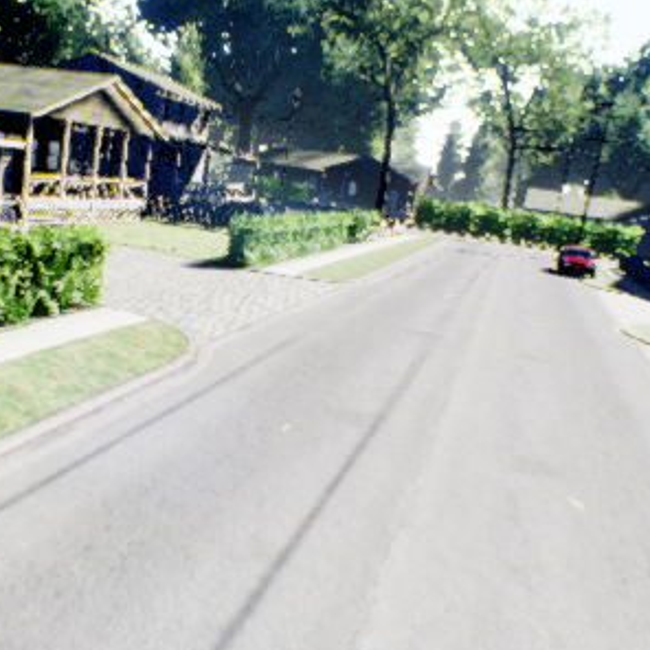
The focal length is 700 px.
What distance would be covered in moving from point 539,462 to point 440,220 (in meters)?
64.3

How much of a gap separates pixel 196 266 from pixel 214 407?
14151 millimetres

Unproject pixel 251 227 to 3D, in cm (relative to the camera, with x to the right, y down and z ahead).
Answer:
(-275, -352, 2500)

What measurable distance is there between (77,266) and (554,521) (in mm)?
10201

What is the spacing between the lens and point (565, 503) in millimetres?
9683

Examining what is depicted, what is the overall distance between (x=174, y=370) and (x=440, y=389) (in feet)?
17.0

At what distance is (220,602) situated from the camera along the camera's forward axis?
5.96m

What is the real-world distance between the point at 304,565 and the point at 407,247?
1572 inches

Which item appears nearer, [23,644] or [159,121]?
[23,644]

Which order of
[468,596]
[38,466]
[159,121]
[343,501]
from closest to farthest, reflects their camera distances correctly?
[468,596] → [38,466] → [343,501] → [159,121]

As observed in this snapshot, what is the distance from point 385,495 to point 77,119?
26014mm

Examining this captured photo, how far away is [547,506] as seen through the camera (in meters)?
9.49

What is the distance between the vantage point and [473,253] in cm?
5020

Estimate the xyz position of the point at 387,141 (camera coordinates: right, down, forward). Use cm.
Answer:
(438, -1399, 5460)

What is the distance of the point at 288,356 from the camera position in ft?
46.9

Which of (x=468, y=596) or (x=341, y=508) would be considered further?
(x=341, y=508)

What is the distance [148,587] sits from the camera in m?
5.93

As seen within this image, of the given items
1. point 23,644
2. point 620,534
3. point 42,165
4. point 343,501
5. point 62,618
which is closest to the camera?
point 23,644

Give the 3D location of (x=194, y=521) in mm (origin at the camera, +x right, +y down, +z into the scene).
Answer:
(-1384, 2032, 7186)

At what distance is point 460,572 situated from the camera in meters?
7.37

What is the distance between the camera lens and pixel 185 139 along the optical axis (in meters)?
52.1

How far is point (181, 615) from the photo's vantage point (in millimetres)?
5670

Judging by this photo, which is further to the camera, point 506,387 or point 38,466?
point 506,387
